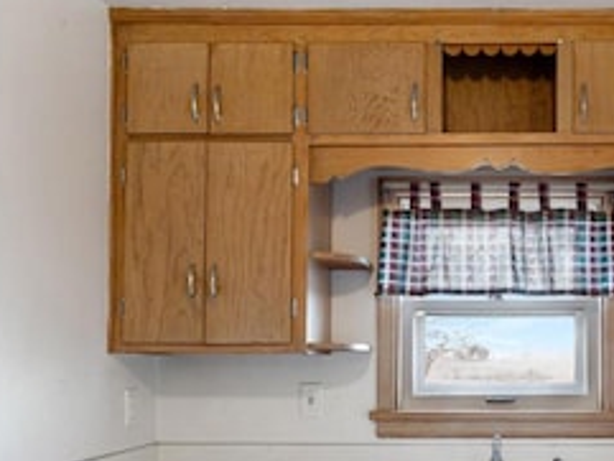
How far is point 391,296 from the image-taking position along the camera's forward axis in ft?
9.00

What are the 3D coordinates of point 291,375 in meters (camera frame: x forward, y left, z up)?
(2.81, 0.05, -0.52)

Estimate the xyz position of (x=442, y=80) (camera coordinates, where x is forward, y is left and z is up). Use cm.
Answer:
(252, -43, 46)

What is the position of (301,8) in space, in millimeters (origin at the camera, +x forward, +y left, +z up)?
(2591, -10, 661)

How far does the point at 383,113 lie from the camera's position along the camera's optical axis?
8.22 ft

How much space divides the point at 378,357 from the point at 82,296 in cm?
95

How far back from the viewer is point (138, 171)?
2.66 meters

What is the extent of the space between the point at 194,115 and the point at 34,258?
67cm

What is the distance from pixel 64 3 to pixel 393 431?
5.28ft

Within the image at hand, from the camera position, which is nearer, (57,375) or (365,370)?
(57,375)

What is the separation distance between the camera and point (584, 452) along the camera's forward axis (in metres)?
2.50

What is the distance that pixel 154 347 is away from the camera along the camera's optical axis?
8.45 ft

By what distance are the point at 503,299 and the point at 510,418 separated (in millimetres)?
421

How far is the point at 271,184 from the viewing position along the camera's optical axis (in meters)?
2.55

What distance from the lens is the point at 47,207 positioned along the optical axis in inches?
92.5

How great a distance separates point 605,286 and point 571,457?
1.98ft

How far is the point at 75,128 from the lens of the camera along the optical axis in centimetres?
251

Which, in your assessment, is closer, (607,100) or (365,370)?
(607,100)

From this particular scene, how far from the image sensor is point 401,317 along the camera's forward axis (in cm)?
276

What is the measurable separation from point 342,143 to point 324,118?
95 millimetres
